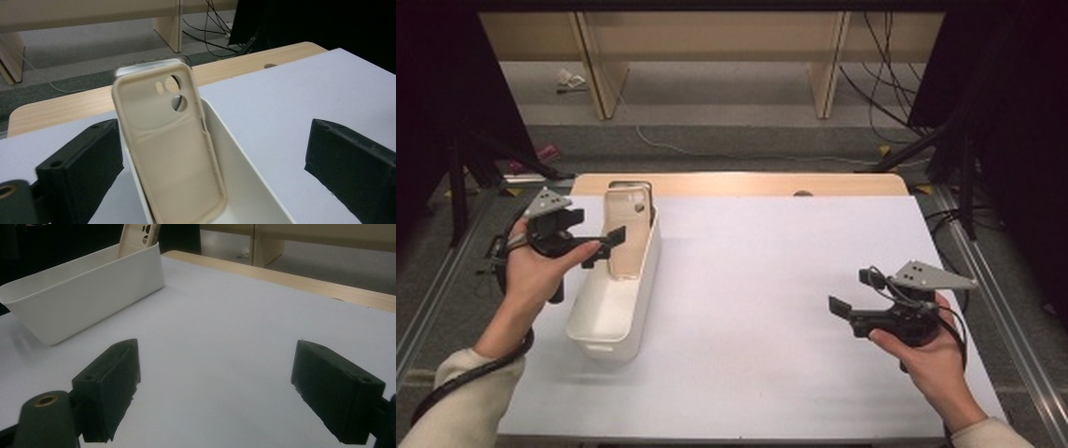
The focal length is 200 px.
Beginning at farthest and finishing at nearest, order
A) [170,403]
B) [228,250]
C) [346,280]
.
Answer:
[228,250]
[346,280]
[170,403]

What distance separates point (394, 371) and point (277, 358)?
5.03 inches

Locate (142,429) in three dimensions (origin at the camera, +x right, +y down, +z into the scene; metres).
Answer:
(-0.061, 0.104, 0.223)

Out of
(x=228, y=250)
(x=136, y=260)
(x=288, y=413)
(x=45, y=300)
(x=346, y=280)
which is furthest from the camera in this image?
(x=228, y=250)

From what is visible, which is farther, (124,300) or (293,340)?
(124,300)

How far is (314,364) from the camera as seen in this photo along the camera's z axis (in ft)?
0.27

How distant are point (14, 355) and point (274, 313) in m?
0.45

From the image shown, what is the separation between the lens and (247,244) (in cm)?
246.1

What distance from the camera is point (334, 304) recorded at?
0.34 meters

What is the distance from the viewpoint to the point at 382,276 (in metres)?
1.61

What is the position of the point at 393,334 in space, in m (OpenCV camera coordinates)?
(0.268, -0.002, 0.276)

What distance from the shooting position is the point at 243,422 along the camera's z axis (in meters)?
0.21

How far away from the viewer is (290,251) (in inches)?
86.93

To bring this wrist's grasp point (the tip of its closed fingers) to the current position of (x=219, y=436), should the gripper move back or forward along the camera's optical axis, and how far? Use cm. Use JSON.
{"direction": "forward", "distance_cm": 9.5}

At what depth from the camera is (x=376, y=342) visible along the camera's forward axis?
10.67 inches

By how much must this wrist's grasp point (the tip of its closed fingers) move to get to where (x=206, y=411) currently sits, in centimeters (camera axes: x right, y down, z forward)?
(0.1, 7.9, 11.6)

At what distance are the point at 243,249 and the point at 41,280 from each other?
2305 mm

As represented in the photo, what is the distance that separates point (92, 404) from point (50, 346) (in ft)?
1.19

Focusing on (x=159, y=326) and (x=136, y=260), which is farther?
(x=136, y=260)

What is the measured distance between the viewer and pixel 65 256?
0.86 m

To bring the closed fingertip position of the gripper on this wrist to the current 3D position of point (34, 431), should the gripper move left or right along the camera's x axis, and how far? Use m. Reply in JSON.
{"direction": "left", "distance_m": 0.048}

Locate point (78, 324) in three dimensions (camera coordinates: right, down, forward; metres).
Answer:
(-0.212, -0.021, 0.357)

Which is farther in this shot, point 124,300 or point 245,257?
point 245,257

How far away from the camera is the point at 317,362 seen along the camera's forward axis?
80 millimetres

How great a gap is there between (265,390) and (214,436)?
80mm

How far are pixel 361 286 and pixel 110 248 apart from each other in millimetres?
1840

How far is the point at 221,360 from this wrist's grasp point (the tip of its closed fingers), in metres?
0.17
